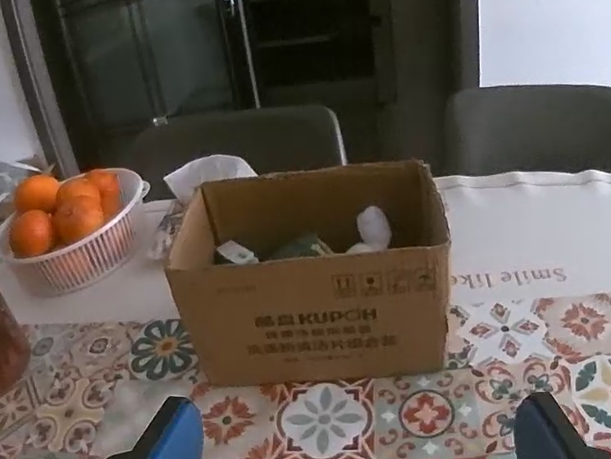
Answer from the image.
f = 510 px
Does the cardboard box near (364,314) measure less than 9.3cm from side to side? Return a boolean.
false
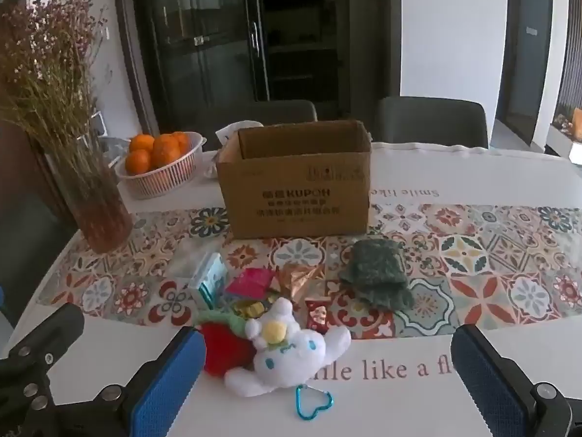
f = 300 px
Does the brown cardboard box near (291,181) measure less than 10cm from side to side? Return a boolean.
false
